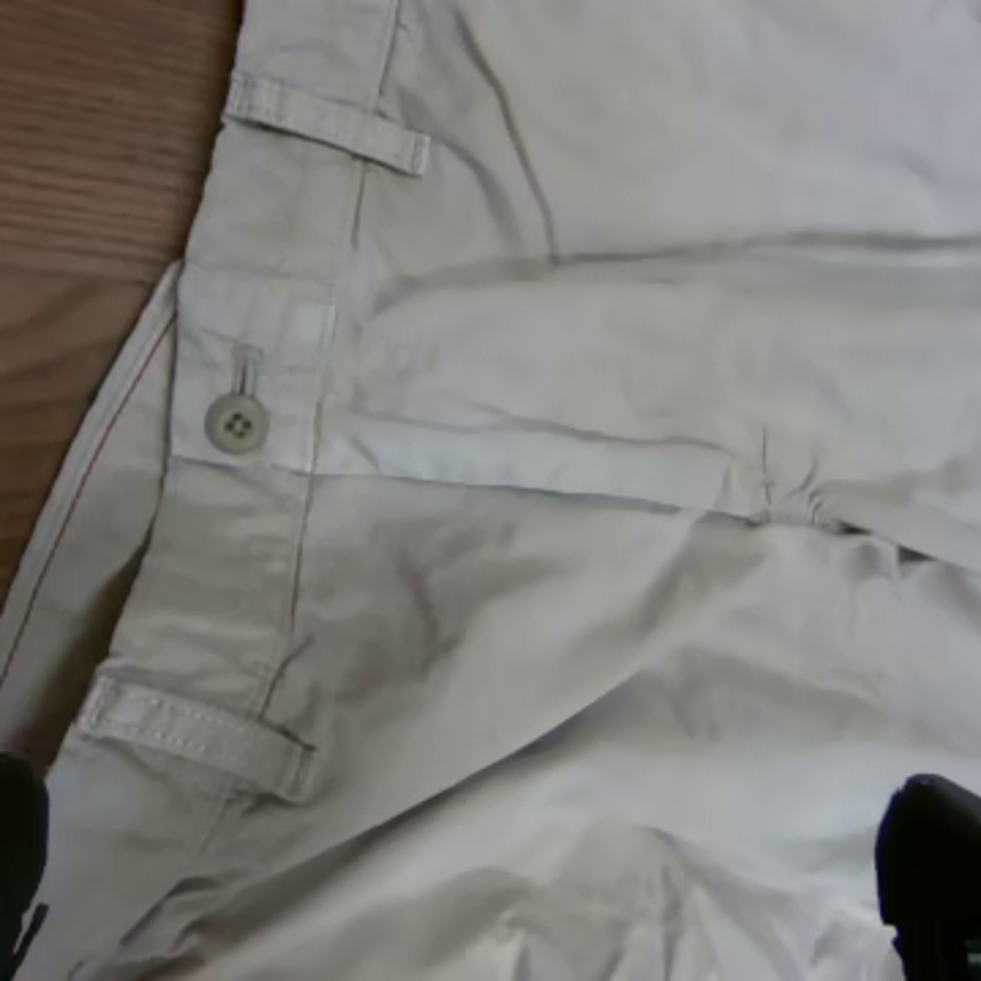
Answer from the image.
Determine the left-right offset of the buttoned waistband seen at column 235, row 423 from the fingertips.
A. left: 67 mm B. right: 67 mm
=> A
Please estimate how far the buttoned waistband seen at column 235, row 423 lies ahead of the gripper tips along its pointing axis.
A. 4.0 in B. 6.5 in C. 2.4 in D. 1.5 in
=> B
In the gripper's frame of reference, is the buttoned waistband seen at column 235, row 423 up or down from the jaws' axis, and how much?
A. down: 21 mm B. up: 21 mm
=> A
